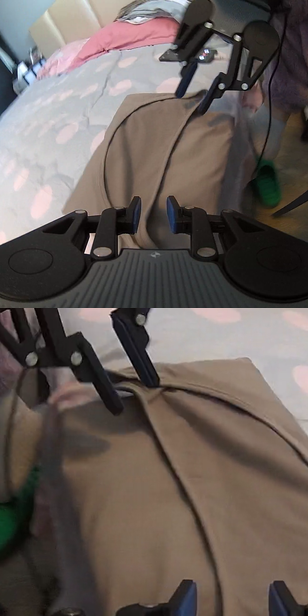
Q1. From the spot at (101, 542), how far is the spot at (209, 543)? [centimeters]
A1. The distance is about 5.8 cm.

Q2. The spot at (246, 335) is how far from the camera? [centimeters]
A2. Maybe 40.7 cm.

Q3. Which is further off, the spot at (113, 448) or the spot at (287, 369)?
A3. That would be the spot at (287, 369).

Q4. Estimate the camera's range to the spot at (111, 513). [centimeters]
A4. Roughly 19.9 cm from the viewpoint.

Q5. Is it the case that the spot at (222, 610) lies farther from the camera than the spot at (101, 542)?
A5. No

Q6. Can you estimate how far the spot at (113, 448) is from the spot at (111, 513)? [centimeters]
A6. About 4.8 cm apart.

